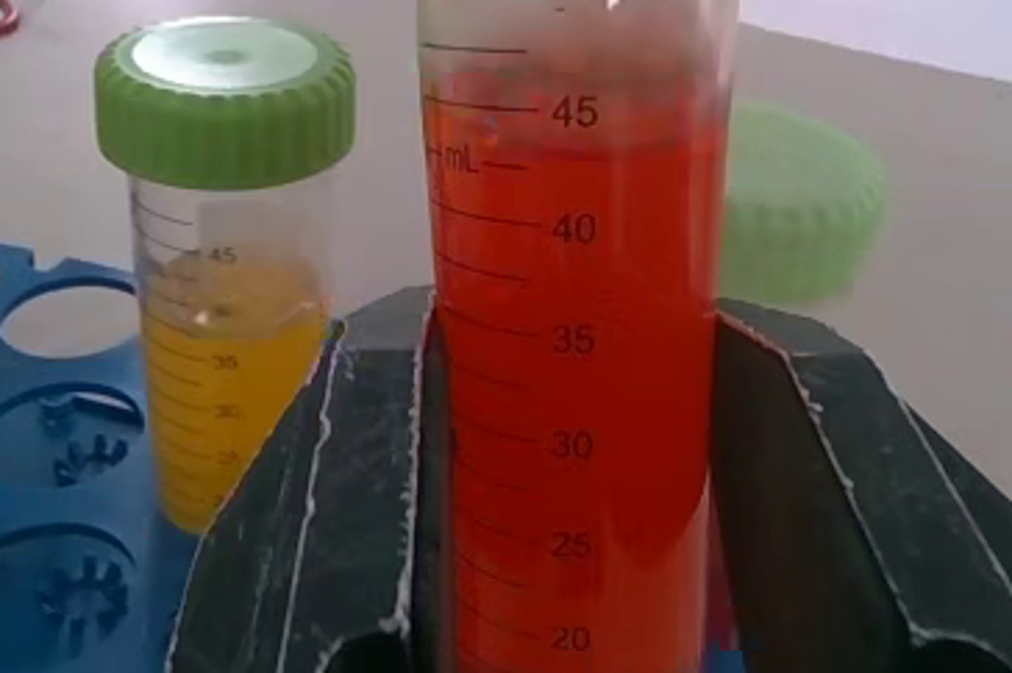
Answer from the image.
How wide must the gripper open to fit around the green cap at x=209, y=101, in inches? Tell me briefly. About 1.3 inches, judging by the image.
